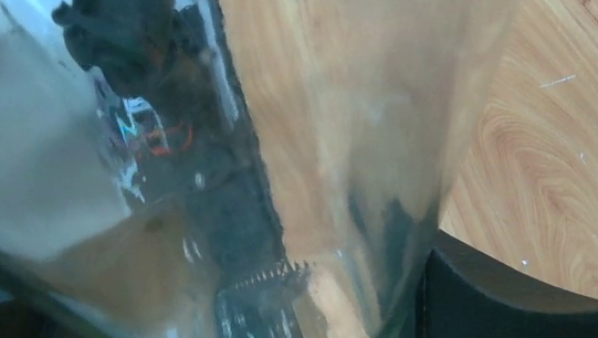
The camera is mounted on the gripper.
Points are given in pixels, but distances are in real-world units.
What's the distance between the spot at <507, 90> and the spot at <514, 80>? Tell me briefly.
Best guess: 0.009 meters.

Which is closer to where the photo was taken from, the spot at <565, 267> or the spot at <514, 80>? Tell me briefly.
The nearer one is the spot at <565, 267>.

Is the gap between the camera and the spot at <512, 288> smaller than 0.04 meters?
no

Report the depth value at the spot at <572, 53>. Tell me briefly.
0.317 meters or so.

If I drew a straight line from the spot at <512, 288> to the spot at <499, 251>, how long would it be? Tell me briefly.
Estimated: 0.238 meters.

